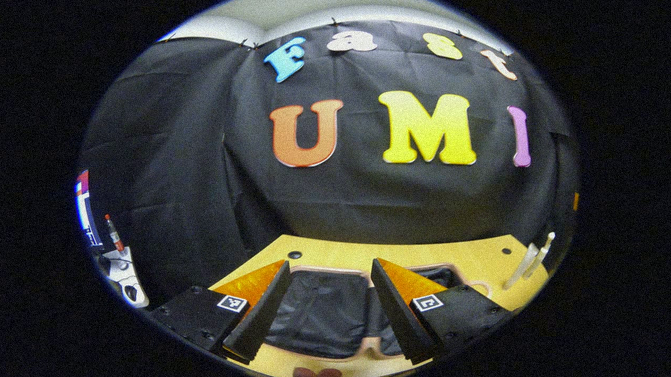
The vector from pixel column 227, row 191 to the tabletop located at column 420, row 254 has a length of 882 mm.
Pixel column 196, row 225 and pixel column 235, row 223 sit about 219 mm from each other.
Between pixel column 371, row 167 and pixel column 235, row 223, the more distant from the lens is pixel column 235, row 223.
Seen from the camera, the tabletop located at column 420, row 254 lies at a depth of 484 mm.
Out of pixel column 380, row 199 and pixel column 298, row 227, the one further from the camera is pixel column 298, row 227.
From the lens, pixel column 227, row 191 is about 707 mm away.
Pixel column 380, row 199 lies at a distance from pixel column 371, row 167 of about 124 mm.
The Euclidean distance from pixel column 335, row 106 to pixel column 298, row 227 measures 542 mm.
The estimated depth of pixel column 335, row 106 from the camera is 529 mm.
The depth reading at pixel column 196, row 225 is 604 mm.
